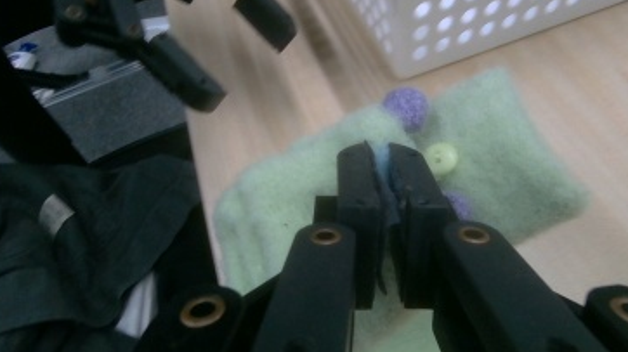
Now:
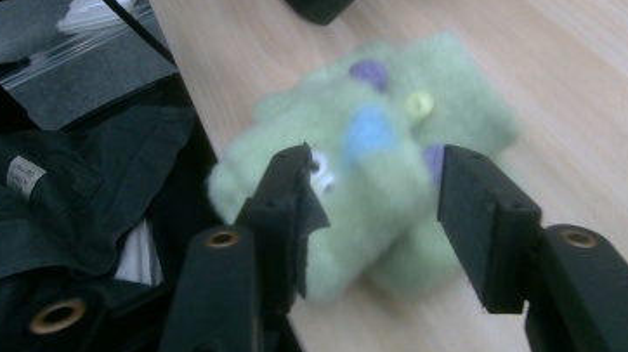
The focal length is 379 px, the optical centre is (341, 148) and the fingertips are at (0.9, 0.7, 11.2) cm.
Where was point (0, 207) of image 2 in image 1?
[26, 253]
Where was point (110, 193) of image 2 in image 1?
[125, 241]
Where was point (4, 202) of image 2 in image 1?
[30, 246]
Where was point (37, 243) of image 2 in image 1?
[50, 295]
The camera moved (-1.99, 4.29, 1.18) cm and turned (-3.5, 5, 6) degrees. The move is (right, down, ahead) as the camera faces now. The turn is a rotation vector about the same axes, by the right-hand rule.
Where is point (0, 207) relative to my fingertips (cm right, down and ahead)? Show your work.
In image 1: (26, 253)
Lens distortion: small
With the camera's turn undone = (26, 253) rotated by (3.5, -5, -6) degrees = (-15, 272)
Shift in y = 272 - 207 = 65 px
Pixels from centre = 272 - 148 = 124 px
Depth = (focal length * move down - pixels from centre * move ahead) / shift = (379 * 4.29 - 124 * 1.18) / 65 = (1625.91 - 146.32) / 65 = 1479.59 / 65 = 22.8 cm
Right of the camera ~ -20.7 cm
Down from the camera ~ 3.6 cm
From the fingertips = (right, down, depth) - fingertips = (-20.7, 3.6, 22.8) - (0.9, 0.7, 11.2) = (-21.6, 2.9, 11.6) cm
Would the fingertips close on that exact spot? no
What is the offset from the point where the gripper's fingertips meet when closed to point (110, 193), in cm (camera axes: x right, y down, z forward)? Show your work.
In image 1: (125, 241)
Lens distortion: small
With the camera's turn undone = (125, 241) rotated by (3.5, -5, -6) degrees = (93, 246)
Shift in y = 246 - 193 = 53 px
Pixels from centre = 246 - 148 = 98 px
Depth = (focal length * move down - pixels from centre * move ahead) / shift = (379 * 4.29 - 98 * 1.18) / 53 = (1625.91 - 115.64) / 53 = 1510.27 / 53 = 28.5 cm
Right of the camera = (x - centre x) * depth / focal length = (110 - 341) * 28.5 / 379 = -17.4 cm
Down from the camera = (y - centre y) * depth / focal length = (193 - 148) * 28.5 / 379 = 3.4 cm
From the fingertips = (right, down, depth) - fingertips = (-17.4, 3.4, 28.5) - (0.9, 0.7, 11.2) = (-18.3, 2.7, 17.3) cm
Would the fingertips close on that exact spot? no
